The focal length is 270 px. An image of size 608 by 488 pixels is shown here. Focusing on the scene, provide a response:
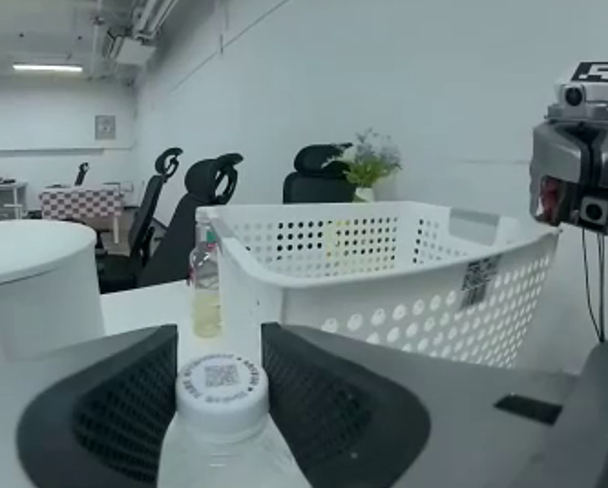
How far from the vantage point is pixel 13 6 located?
149.3cm

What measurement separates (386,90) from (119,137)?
5681mm

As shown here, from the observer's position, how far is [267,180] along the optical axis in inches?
77.39

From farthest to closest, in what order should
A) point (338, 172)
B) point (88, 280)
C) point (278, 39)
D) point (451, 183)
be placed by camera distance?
point (278, 39) > point (338, 172) > point (451, 183) > point (88, 280)

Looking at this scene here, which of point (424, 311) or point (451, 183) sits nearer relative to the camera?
point (424, 311)

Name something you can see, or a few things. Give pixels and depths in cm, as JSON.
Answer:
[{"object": "basket", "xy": [411, 271], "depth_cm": 16.2}]

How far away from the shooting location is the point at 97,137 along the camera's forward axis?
4.362m

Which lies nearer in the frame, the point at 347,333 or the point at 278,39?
the point at 347,333

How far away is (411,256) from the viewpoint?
1.599 feet

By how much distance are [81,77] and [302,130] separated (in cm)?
552.1

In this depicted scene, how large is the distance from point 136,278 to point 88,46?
16.763ft

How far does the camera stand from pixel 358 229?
453 mm

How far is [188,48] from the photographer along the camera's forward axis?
8.334 ft

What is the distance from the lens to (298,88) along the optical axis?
157.2 centimetres

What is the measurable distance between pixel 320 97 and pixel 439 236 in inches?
52.16

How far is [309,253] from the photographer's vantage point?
42.5 cm

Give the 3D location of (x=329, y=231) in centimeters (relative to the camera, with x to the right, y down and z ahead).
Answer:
(3.9, -1.9, 43.1)

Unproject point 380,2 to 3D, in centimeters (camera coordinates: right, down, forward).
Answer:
(45.2, -111.6, 106.8)
